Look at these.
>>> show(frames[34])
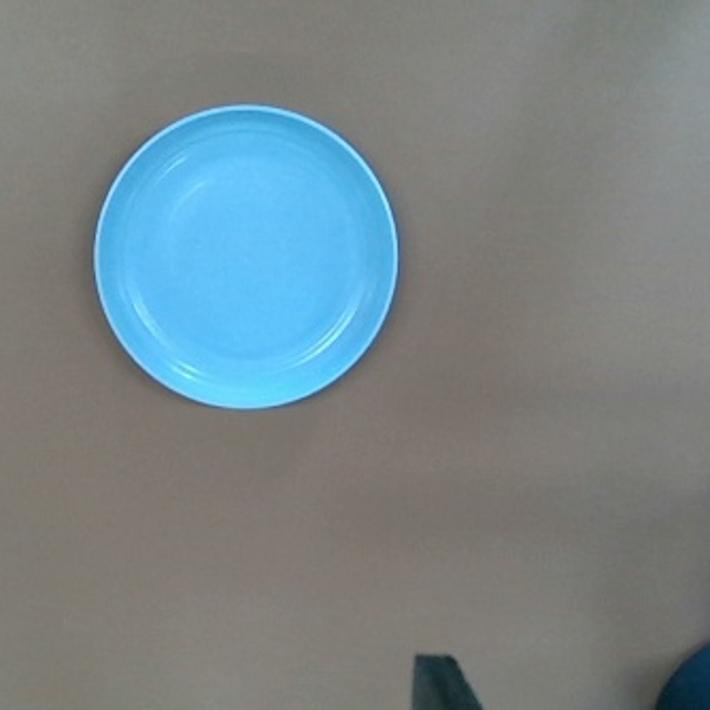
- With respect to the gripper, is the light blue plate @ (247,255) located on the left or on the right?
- In this image, the light blue plate @ (247,255) sits on the gripper's right.
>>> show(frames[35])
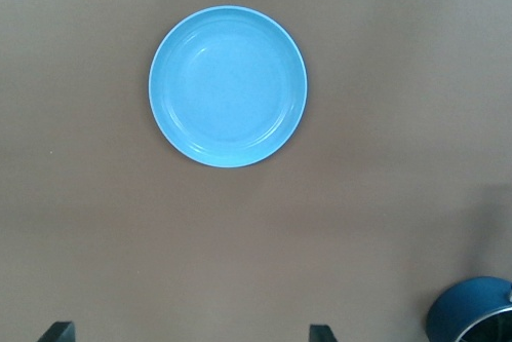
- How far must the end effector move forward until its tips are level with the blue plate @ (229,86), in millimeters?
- To be level with the blue plate @ (229,86), the gripper must still advance 372 mm.
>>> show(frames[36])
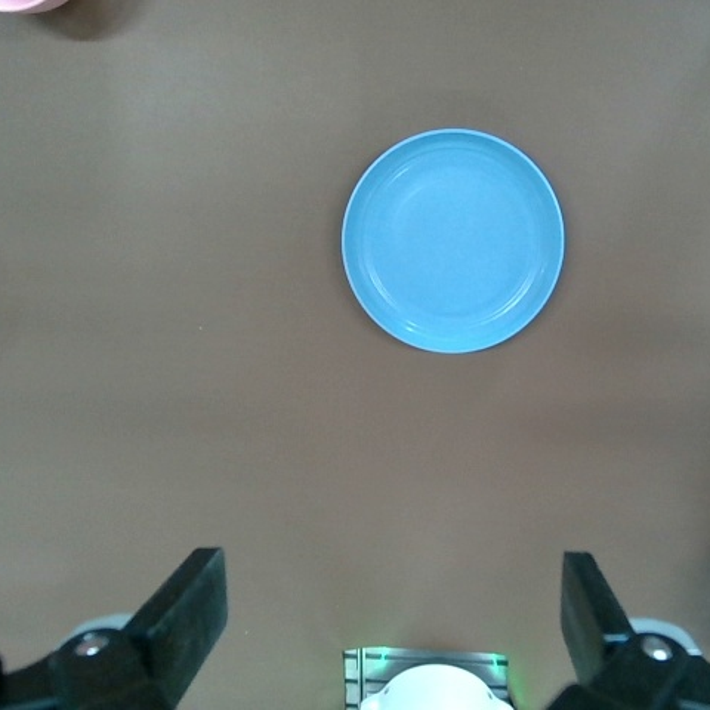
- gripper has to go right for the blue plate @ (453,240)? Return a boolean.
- true
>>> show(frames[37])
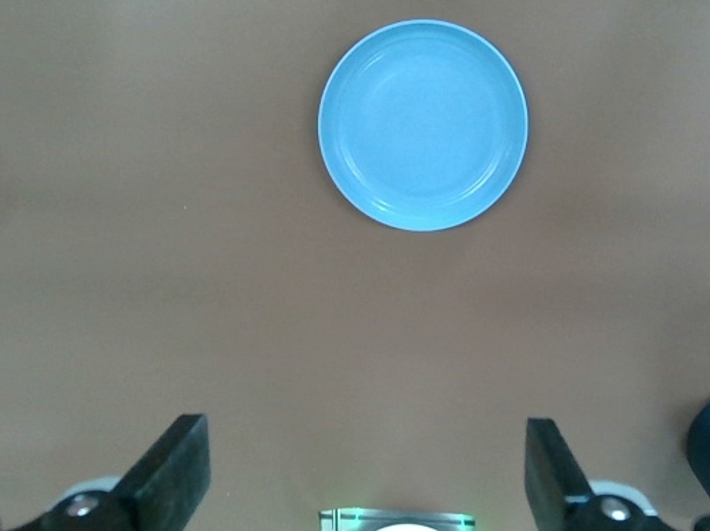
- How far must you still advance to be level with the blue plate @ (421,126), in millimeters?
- Looking down the gripper's axis, the fingertips are behind the blue plate @ (421,126) by 384 mm.
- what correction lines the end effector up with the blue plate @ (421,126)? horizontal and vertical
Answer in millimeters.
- In its own frame, the gripper should go toward the blue plate @ (421,126) by 28 mm to the right and 123 mm up.
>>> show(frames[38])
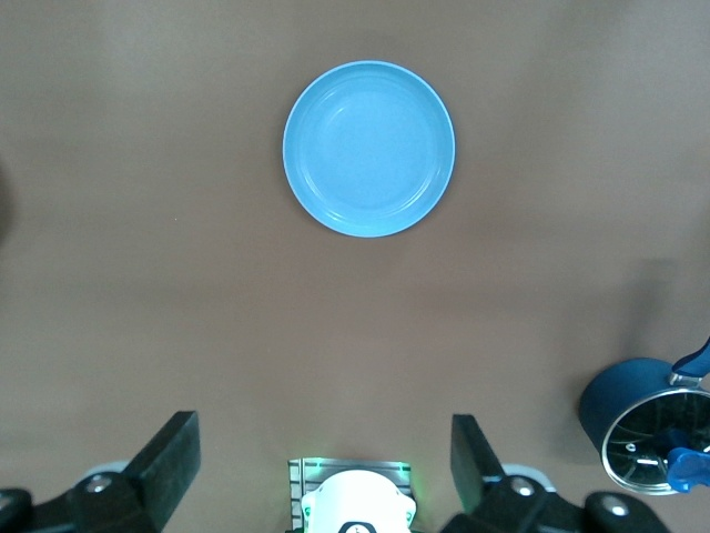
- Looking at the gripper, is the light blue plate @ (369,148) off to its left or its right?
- The lateral correction needed for the light blue plate @ (369,148) is to the right.
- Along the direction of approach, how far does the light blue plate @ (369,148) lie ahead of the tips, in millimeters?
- Projected onto the approach axis, the distance from the fingertips to the light blue plate @ (369,148) comes to 370 mm.
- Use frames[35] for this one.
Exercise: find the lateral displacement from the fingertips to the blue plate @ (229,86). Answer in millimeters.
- To be in line with the blue plate @ (229,86), the fingertips should slide 24 mm to the right.
